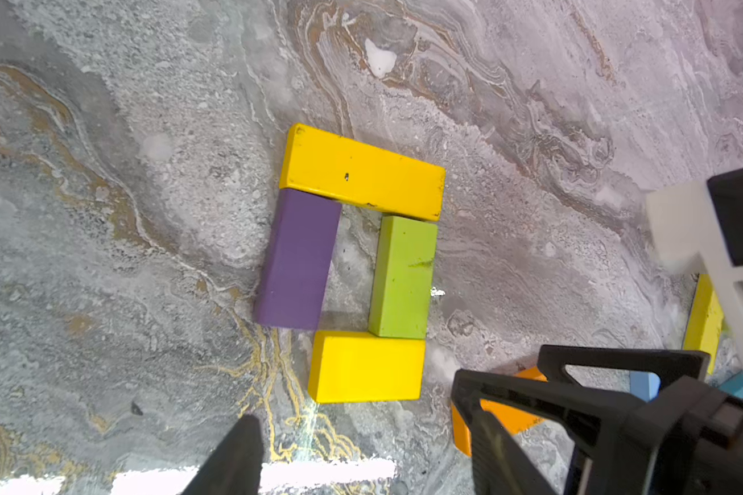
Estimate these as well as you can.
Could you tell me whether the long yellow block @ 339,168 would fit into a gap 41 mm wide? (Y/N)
Y

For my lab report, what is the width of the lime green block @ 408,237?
32 mm

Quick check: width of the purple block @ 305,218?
30 mm

